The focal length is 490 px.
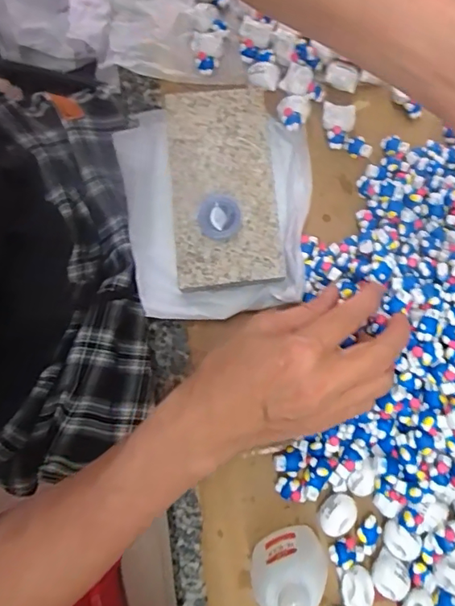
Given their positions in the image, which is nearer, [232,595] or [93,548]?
[93,548]

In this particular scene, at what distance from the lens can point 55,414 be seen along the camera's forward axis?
1.569 ft

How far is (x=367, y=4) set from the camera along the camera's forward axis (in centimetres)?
21.3

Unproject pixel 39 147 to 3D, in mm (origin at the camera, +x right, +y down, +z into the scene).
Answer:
(-172, -152, 490)

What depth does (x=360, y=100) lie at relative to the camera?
1.237ft

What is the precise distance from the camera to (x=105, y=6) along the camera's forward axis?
2.945 feet

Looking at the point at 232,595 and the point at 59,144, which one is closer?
the point at 232,595

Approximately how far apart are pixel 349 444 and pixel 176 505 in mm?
122

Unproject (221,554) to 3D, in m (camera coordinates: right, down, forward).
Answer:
(0.001, 0.159, 0.348)

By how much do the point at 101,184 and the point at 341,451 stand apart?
362 mm

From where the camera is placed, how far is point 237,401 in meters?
0.28

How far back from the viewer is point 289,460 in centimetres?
34.1

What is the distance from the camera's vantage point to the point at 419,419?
0.30m

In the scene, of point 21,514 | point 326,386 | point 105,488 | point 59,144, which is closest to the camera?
point 326,386

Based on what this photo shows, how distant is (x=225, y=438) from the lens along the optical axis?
0.29 meters

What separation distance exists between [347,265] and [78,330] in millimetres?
264

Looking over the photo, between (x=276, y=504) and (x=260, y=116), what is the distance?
0.901 ft

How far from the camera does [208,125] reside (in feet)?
1.19

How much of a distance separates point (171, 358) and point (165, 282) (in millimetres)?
54

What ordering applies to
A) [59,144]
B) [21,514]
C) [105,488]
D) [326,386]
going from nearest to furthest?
[326,386], [105,488], [21,514], [59,144]

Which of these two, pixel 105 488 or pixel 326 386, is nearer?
pixel 326 386

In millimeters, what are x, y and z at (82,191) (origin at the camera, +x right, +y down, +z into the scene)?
(-145, -120, 534)

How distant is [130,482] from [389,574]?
0.562 ft
